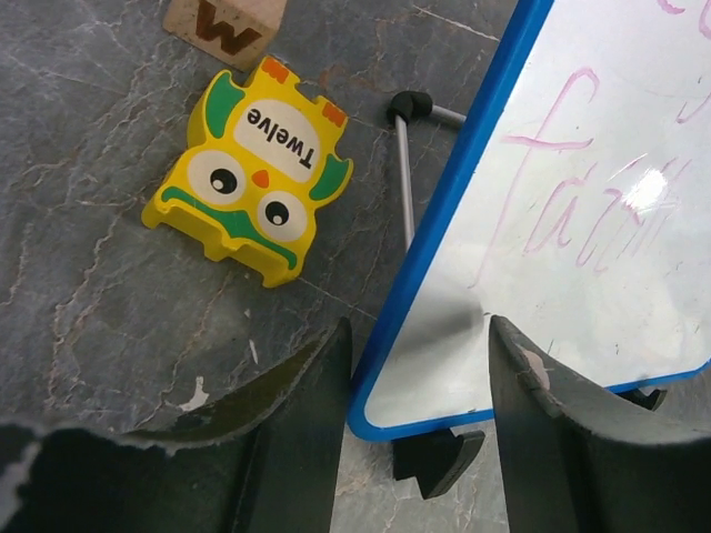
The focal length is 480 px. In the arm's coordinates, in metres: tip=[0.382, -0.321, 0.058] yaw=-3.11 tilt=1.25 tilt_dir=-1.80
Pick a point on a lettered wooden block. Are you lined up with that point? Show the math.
Lettered wooden block: at (226, 27)
Spot straight below the gripper: (419, 327)
Offset right in the image ≈ -0.062 m
Offset up in the image ≈ 0.095 m
Image right, in the arm's axes = (cos(yaw), sin(yaw)) = (cos(-3.11), sin(-3.11)) = (-1.000, -0.032)
Image up, in the arm's axes = (-sin(yaw), cos(yaw)) = (0.032, -1.000)
Move = offset right · image right + offset up · image up = -0.062 · (-1.000, -0.032) + 0.095 · (0.032, -1.000) = (0.065, -0.093) m
New position = tip + move = (0.382, -0.321) + (0.065, -0.093) = (0.447, -0.414) m
Distance to move = √(0.065² + (-0.093)²) = 0.113 m
Lined up (within 0.02 m)? 0.113 ≥ 0.02, so no
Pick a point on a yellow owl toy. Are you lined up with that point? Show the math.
Yellow owl toy: at (259, 172)
Spot straight below the gripper: (419, 327)
Offset right in the image ≈ -0.045 m
Offset up in the image ≈ 0.049 m
Image right, in the arm's axes = (cos(yaw), sin(yaw)) = (cos(-3.11), sin(-3.11)) = (-1.000, -0.032)
Image up, in the arm's axes = (-sin(yaw), cos(yaw)) = (0.032, -1.000)
Move = offset right · image right + offset up · image up = -0.045 · (-1.000, -0.032) + 0.049 · (0.032, -1.000) = (0.047, -0.048) m
New position = tip + move = (0.382, -0.321) + (0.047, -0.048) = (0.429, -0.369) m
Distance to move = √(0.047² + (-0.048)²) = 0.067 m
Lined up (within 0.02 m)? 0.067 ≥ 0.02, so no
